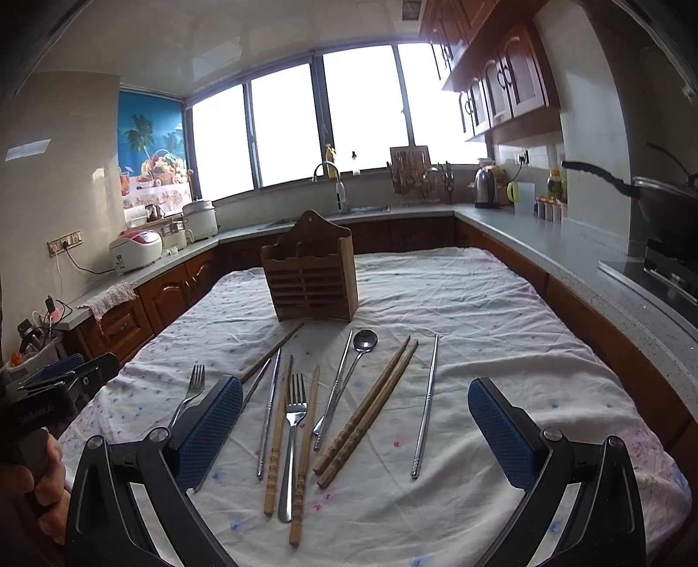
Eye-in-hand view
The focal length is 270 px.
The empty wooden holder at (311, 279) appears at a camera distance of 442 millimeters.
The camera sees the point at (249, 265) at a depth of 1585 millimeters.
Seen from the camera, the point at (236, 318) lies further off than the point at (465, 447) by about 323 millimeters.
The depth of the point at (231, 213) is 2103 millimeters.
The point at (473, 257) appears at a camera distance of 650 millimeters.
